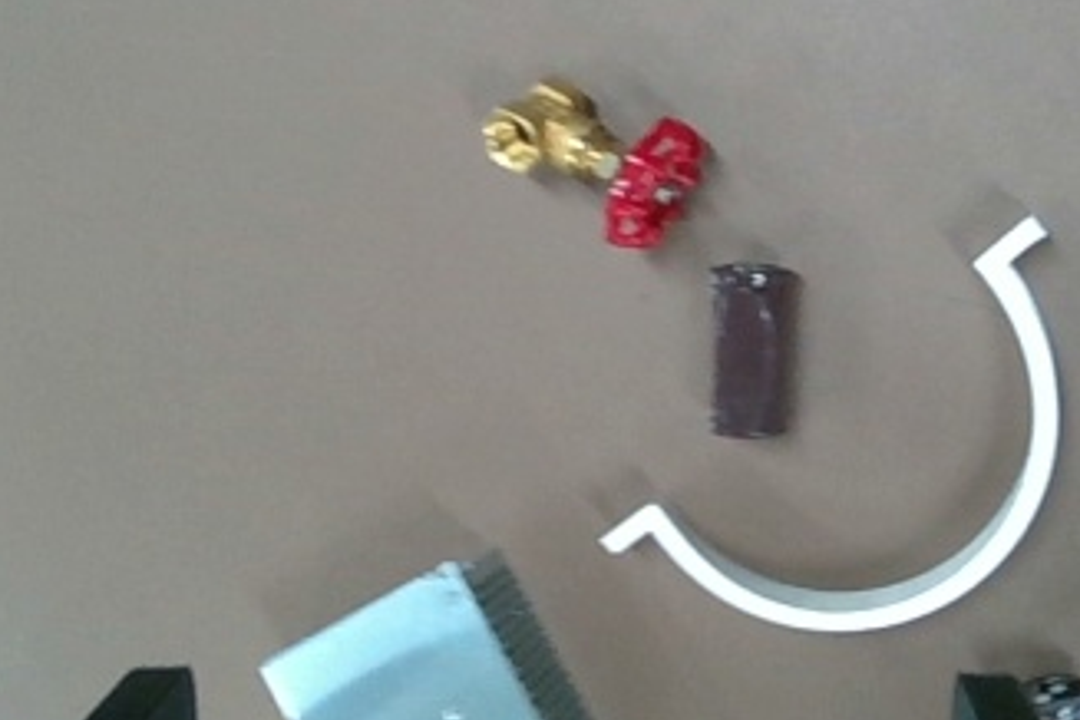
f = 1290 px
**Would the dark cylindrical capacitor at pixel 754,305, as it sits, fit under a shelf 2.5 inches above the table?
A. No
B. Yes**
B

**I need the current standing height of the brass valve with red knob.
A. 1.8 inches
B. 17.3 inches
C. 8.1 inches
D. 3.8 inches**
A

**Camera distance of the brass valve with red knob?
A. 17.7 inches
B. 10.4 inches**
A

